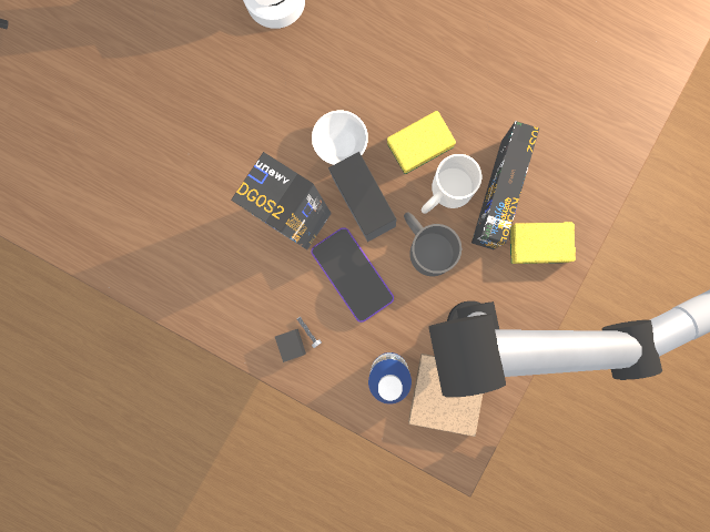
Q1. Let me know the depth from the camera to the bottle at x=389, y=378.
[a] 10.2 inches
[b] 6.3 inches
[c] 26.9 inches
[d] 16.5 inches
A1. [c]

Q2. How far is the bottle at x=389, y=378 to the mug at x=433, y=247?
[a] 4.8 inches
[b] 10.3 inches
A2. [b]

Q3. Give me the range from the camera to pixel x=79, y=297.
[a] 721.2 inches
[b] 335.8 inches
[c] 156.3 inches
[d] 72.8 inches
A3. [d]

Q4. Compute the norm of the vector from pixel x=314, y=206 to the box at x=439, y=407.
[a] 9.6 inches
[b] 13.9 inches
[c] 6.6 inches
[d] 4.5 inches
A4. [b]

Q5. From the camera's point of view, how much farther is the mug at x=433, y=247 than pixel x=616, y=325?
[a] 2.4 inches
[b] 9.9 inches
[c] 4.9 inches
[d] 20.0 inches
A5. [b]

